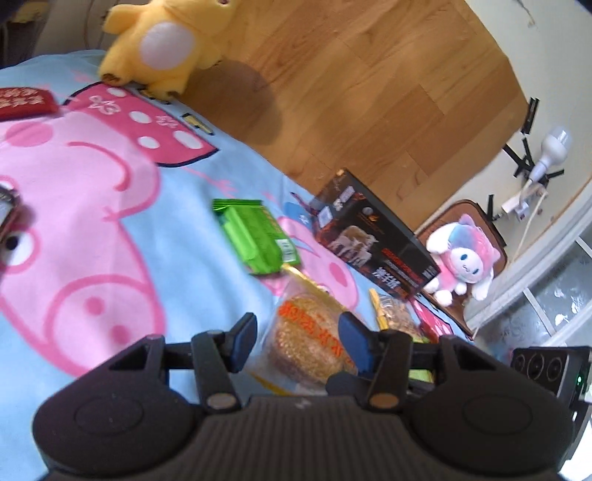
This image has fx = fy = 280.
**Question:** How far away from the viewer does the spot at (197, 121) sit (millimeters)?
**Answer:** roughly 349 millimeters

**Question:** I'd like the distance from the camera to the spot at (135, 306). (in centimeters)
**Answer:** roughly 12.7 centimeters

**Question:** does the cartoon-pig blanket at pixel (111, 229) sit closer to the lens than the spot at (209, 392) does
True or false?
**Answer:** false

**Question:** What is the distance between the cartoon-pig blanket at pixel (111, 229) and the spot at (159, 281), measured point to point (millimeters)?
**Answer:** roughly 46 millimeters

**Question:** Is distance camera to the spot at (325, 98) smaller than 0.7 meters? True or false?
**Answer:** true

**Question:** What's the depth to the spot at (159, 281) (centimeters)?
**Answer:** roughly 14.8 centimeters

